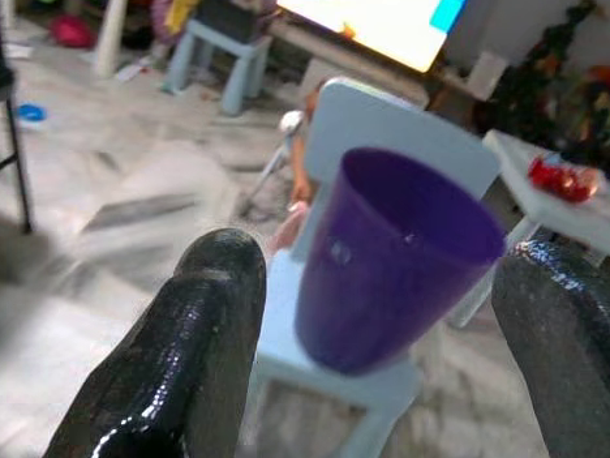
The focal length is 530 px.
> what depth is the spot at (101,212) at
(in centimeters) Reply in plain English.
From where the picture was taken, the spot at (101,212) is about 135.9 centimeters away.
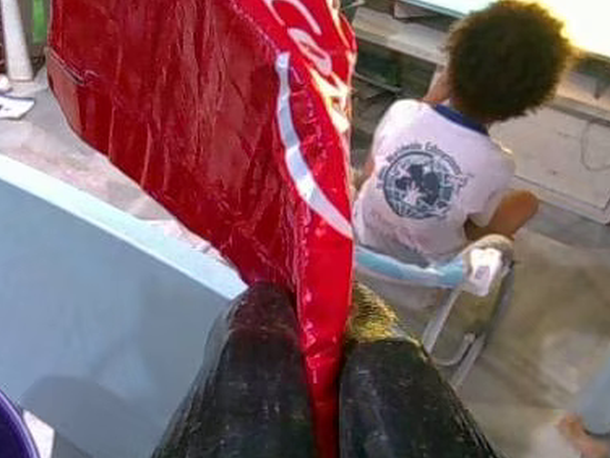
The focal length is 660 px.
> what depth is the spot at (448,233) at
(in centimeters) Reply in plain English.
From where the picture was taken, the spot at (448,233) is about 114.4 centimeters away.
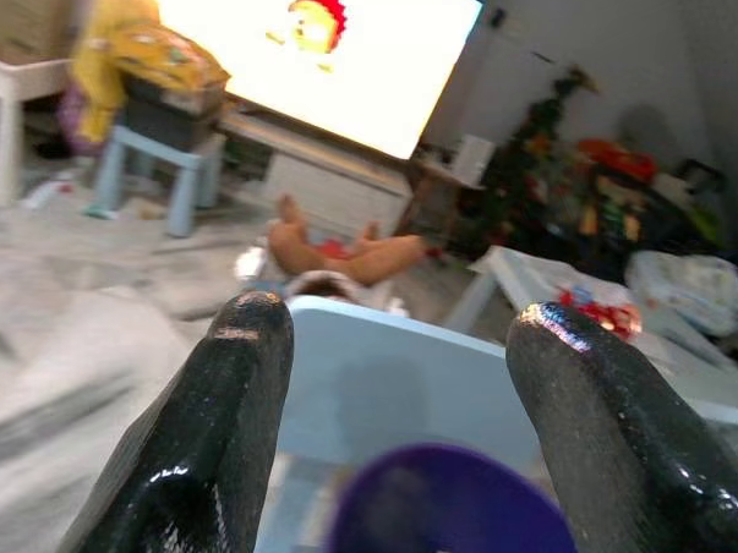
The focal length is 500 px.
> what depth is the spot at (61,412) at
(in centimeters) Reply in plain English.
From where the picture was taken, the spot at (61,412) is about 96.1 centimeters away.
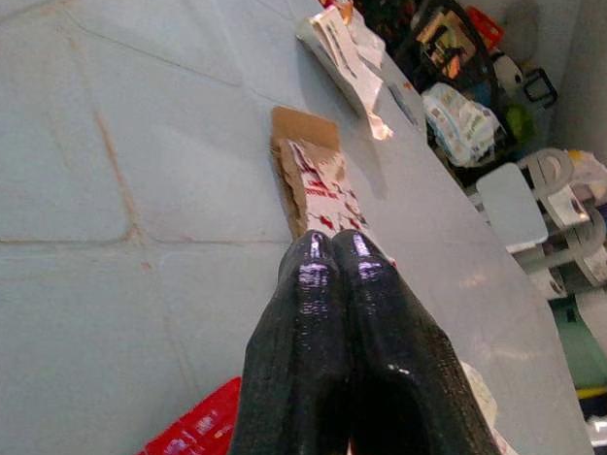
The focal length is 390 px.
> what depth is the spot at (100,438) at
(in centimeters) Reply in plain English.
From where the picture was taken, the spot at (100,438) is about 11.9 centimeters away.
